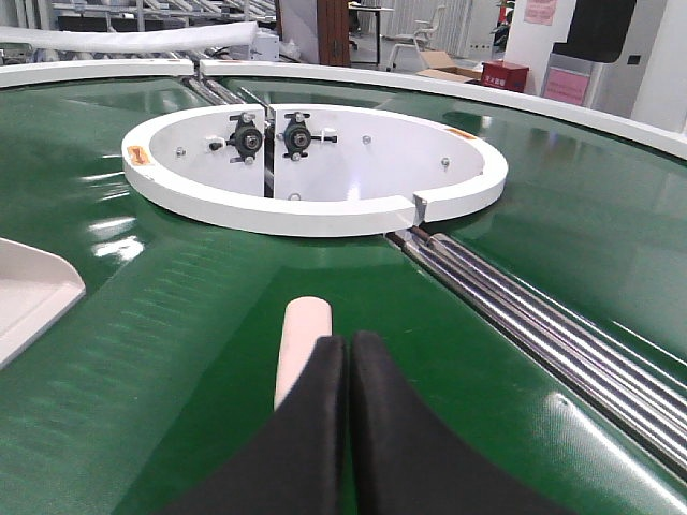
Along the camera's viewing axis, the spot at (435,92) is 1.650 m out.
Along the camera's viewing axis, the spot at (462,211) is 0.766 m out.
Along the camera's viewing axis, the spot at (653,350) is 0.529 m out.
